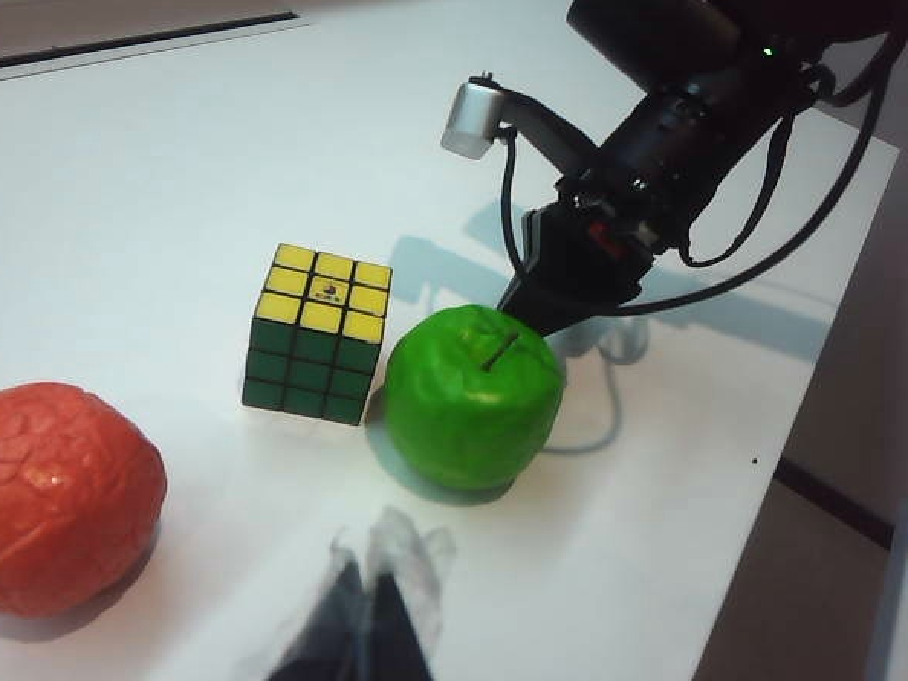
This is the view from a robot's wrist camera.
In a horizontally flipped copy of this photo, is the apple to the left or right of the orange at (49, 486)?

left

If a hook dragged the orange at (49, 486) horizontally until it reached the nearer side edge of the picture, would it move left or right?

left

In a depth map coloured red for near and blue for far, would the cube at (318, 318) be redder than the orange at (49, 486)?

no

Would the left-right distance between the apple and the cube at (318, 318) start shrinking if the apple rolled toward the right of the picture?

no

Would the orange at (49, 486) need a longer hook than the cube at (318, 318) to pull it in to the camera?

no

